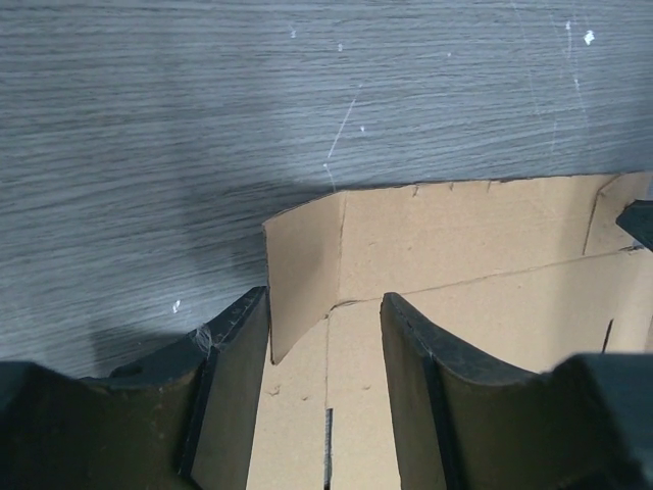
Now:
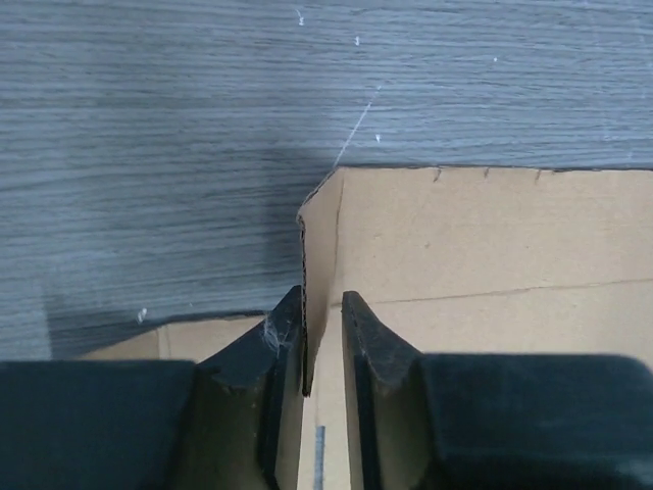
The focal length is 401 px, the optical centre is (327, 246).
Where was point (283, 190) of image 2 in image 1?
[289, 181]
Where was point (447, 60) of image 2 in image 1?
[412, 58]
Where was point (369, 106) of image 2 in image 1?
[354, 102]
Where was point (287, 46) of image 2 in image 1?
[283, 56]
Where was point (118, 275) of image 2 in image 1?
[153, 272]
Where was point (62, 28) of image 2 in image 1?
[89, 55]
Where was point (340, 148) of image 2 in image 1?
[333, 140]
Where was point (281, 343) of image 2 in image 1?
on the gripper
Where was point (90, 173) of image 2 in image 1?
[122, 183]
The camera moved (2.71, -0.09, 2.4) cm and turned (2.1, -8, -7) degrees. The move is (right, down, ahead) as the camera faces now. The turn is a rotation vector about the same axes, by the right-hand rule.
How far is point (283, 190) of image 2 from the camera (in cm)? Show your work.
In image 1: (289, 181)
Lens distortion: small
Without the rotation = (289, 181) rotated by (-2.1, 8, 7) degrees = (352, 195)
Shift in x = 352 - 283 = 69 px
Pixels from centre = 352 - 327 = 25 px
Depth = (focal length * move right - pixels from centre * move ahead) / shift = (401 * 2.71 - 25 * 2.4) / 69 = (1086.71 - 60) / 69 = 1026.71 / 69 = 14.9 cm
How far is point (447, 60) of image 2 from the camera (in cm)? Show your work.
In image 1: (412, 58)
Lens distortion: small
Without the rotation = (412, 58) rotated by (-2.1, 8, 7) degrees = (493, 83)
Shift in x = 493 - 447 = 46 px
Pixels from centre = 493 - 327 = 166 px
Depth = (focal length * move right - pixels from centre * move ahead) / shift = (401 * 2.71 - 166 * 2.4) / 46 = (1086.71 - 398.4) / 46 = 688.31 / 46 = 15.0 cm
